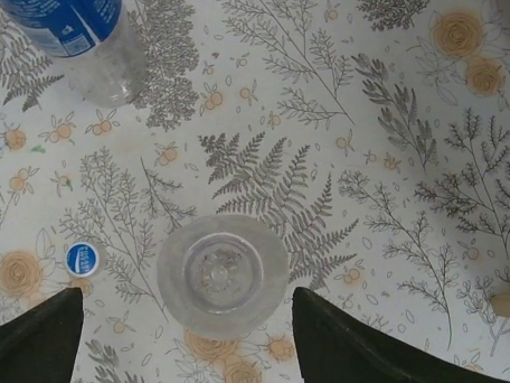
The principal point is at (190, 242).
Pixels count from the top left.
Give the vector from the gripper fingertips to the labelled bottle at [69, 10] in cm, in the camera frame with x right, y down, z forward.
[-6.4, -14.5, 8.7]

